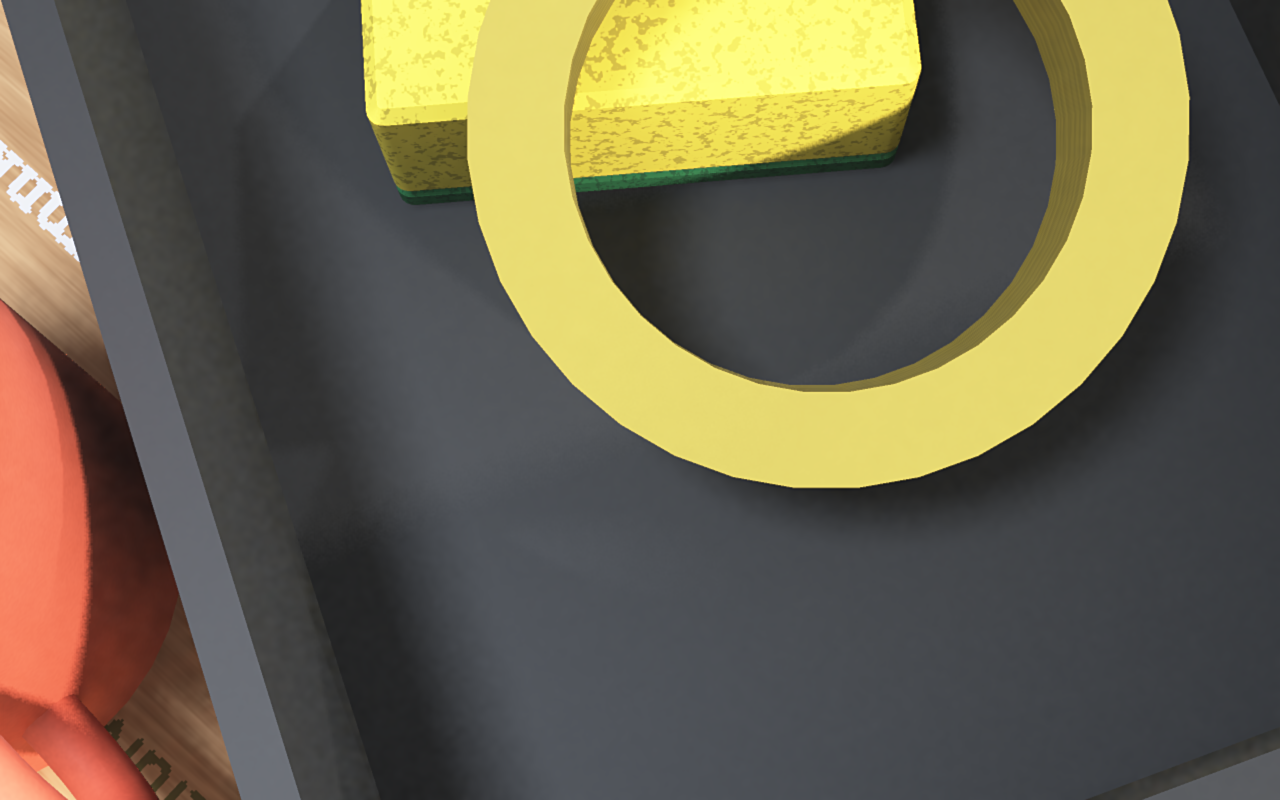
1. So how far is point (x=595, y=154) from point (x=145, y=492), in metres? Digits only.
0.091
2. Given 0.2 m, is point (x=145, y=492) nearer the camera than that?
No.
3. How far off is point (x=1007, y=181) from whoever took this picture, in metres? Digits only.
0.332
4. Distance, point (x=218, y=358) to point (x=678, y=656), in metres? Digits only.
0.089
5. From the camera, how far is point (x=678, y=656), in metres? Digits only.
0.313
6. Camera-to-point (x=218, y=358) range, in metres? Digits only.
0.302
7. Please determine how far apart point (x=722, y=478) and point (x=1123, y=588) are. Use metres. Digits only.
0.069
